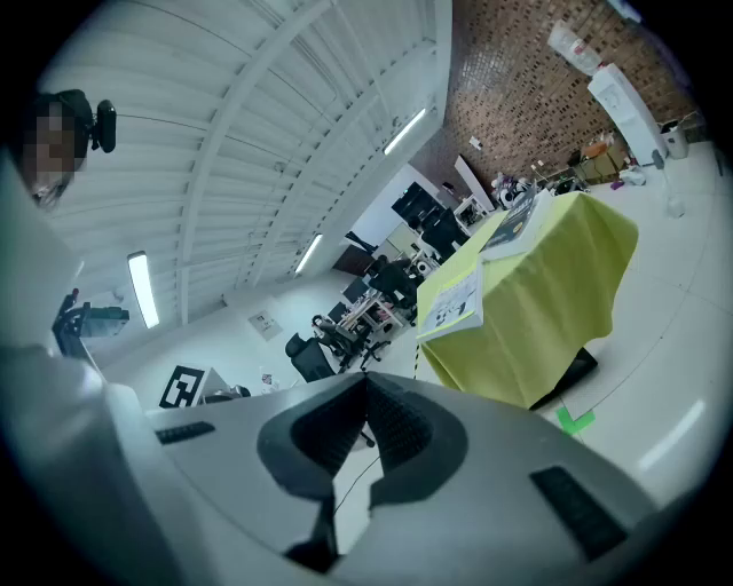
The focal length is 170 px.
Measured from the camera, point (313, 322) is two hundred ninety centimetres away.
Judging by eye, point (215, 361) is two hundred thirty-one centimetres from the camera.
Of point (351, 292) and point (290, 214), the one farther from the camera is point (351, 292).
Depth comparison of point (231, 329) and point (367, 164): the farther is point (367, 164).
The distance from the camera to point (222, 214) is one hundred eighty-five centimetres.
distance from point (351, 292) to point (367, 164) is roughly three hundred seven centimetres
